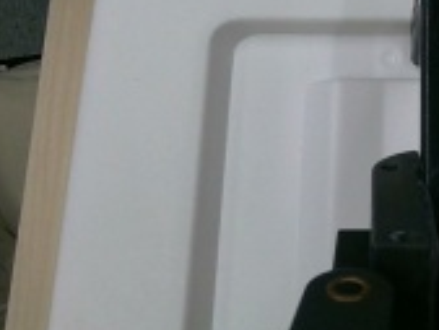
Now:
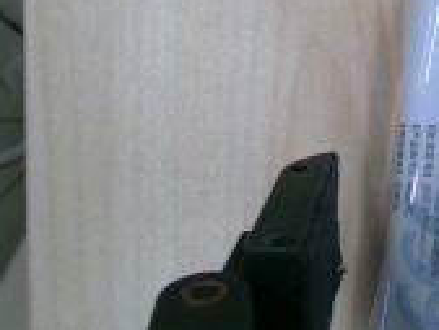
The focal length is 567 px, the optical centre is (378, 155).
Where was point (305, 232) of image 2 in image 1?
on the gripper
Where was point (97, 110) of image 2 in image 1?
[34, 294]
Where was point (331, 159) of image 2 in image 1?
on the gripper
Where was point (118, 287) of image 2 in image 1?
out of view
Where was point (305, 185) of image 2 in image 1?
on the gripper
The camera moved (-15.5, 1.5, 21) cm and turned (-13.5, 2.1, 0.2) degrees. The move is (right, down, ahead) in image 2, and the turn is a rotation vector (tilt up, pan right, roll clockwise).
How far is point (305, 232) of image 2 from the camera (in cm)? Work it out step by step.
In image 1: it moves with the camera, so can't triangulate
Depth ≈ 7.5 cm
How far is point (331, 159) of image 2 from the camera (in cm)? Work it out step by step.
In image 1: it moves with the camera, so can't triangulate
Depth ≈ 9.9 cm
